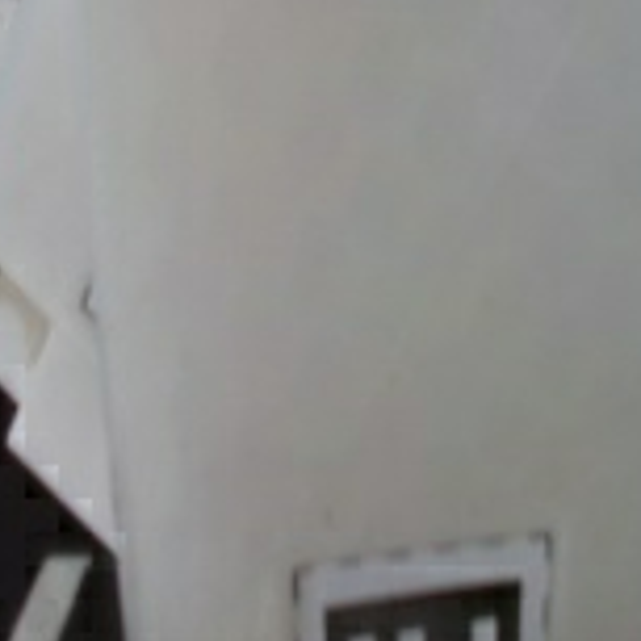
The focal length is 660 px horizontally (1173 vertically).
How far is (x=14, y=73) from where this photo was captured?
8.6 cm

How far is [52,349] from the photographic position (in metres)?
0.094

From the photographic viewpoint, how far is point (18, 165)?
8.8cm

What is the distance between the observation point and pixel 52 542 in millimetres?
250

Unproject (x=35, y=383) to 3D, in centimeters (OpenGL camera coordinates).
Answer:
(-3.9, -0.5, -9.5)

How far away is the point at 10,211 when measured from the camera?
0.089 m

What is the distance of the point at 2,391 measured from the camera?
0.237 metres

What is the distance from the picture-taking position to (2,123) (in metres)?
0.087

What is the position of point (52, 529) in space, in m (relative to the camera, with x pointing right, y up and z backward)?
(-0.096, -0.042, -0.249)

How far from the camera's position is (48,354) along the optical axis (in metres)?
0.094

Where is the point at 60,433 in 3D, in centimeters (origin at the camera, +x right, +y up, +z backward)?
(-3.6, -0.9, -9.6)

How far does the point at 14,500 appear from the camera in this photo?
0.806 feet

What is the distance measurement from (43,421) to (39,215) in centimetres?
1.7
